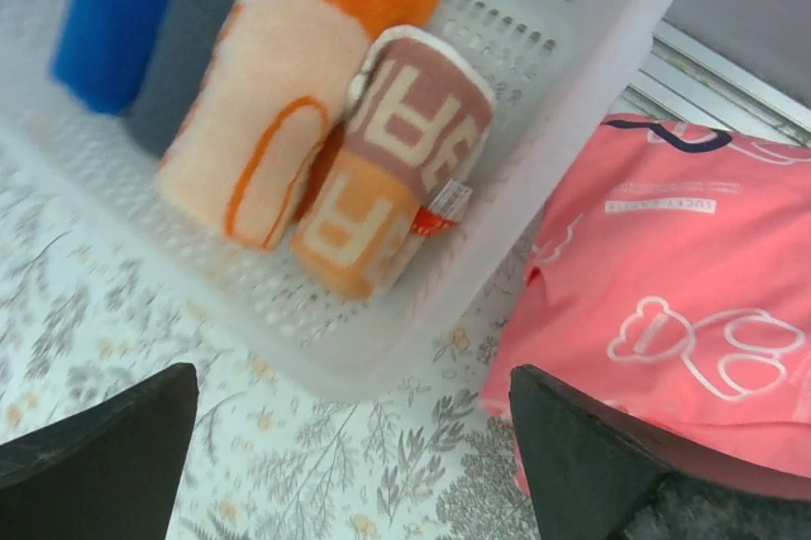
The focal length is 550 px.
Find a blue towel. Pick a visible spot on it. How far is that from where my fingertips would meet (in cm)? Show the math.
Where the fingertips would meet: at (352, 374), depth ≈ 14.9 cm
Blue towel: at (110, 25), depth ≈ 32.8 cm
Forward = object depth - fingertip depth = 32.8 - 14.9 = 17.9 cm
Right of the fingertips ≈ -14.7 cm
Down from the fingertips ≈ -18.9 cm
Straight-line distance = √(forward² + right² + down²) = √(17.9² + (-14.7)² + (-18.9)²) = 29.9 cm
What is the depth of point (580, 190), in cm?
25.3
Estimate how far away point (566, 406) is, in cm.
11.2
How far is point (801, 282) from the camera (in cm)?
21.5
